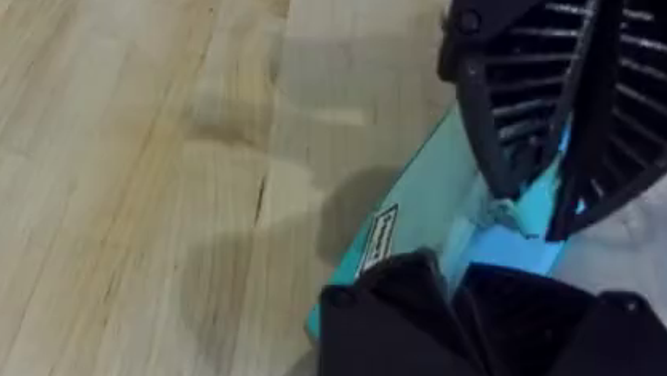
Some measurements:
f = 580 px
In terms of distance to the camera, between the spot at pixel (101, 244) and the spot at pixel (663, 71) the larger belongs to the spot at pixel (101, 244).
Relative to the camera, the spot at pixel (471, 85) sits at a depth of 171mm.
From the viewpoint of this photo, the spot at pixel (208, 197) is 299mm away.
The spot at pixel (626, 152) appears at a camera distance of 169mm.
The depth of the spot at pixel (103, 266) is 265mm.
A string stretched from the spot at pixel (101, 244) to the spot at pixel (208, 197) would measure 57mm.
The distance between the camera and the spot at pixel (357, 16) comes out to 414mm.
